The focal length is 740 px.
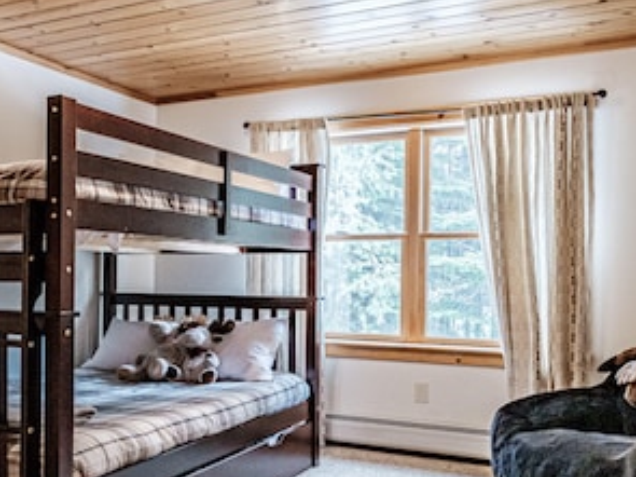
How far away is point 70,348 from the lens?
2.23m

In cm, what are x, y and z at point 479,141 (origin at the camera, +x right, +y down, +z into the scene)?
(86, -51, 406)

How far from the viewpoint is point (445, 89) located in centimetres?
427

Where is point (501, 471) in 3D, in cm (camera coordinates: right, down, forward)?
(78, 100, 320)

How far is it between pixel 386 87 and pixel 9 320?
281 centimetres

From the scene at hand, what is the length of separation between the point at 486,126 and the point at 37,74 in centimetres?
247

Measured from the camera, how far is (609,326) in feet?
12.7

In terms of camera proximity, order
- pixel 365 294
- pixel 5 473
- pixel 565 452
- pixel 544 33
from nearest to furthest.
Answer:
pixel 5 473
pixel 565 452
pixel 544 33
pixel 365 294

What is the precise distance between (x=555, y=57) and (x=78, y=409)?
297 centimetres

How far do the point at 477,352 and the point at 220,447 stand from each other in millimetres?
1675

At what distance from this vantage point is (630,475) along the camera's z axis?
2589 mm

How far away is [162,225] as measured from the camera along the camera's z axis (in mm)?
2706

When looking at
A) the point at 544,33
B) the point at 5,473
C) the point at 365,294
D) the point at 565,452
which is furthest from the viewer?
the point at 365,294

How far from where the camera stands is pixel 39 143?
4.03 metres

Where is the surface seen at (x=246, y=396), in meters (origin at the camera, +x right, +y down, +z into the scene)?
(-0.33, 0.72, 3.35)

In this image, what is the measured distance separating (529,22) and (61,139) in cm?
235

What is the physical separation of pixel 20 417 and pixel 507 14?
8.79 feet

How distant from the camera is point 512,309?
3914mm

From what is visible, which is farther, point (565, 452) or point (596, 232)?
point (596, 232)

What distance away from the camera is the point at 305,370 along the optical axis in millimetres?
4183

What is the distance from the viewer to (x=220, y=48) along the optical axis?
157 inches

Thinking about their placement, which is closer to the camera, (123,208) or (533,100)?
(123,208)
